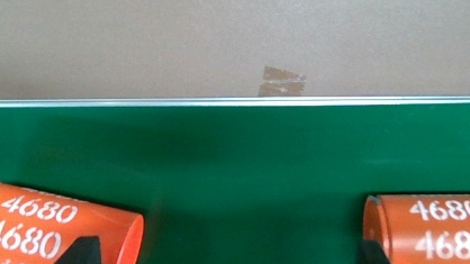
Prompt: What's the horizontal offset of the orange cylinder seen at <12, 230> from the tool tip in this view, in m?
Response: left 0.101

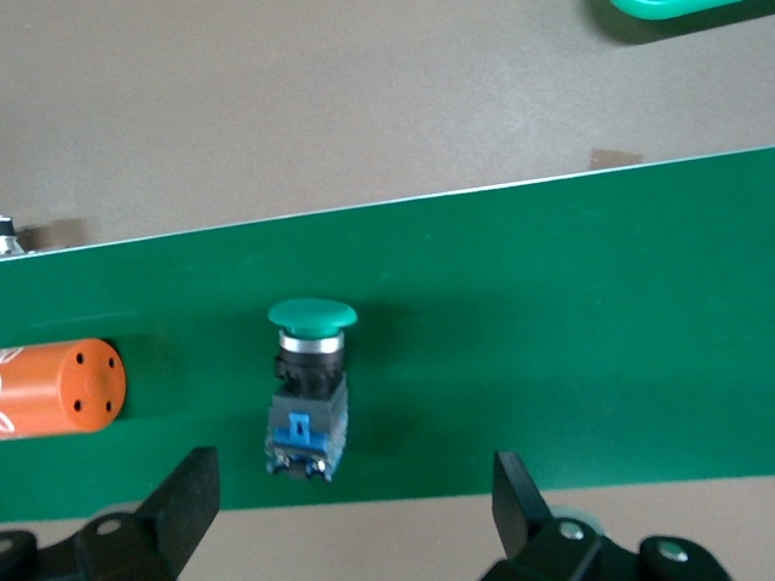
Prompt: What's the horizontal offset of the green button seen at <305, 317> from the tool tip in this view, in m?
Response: left 0.026

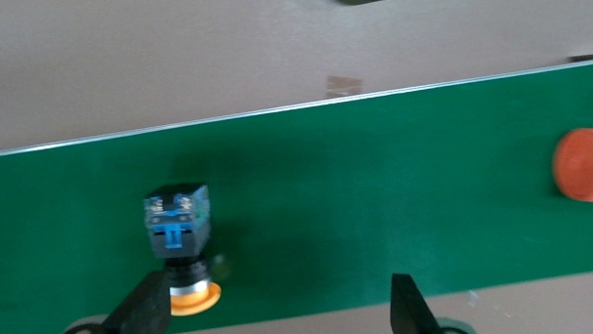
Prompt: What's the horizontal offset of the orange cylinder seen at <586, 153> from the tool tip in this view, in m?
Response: right 0.190

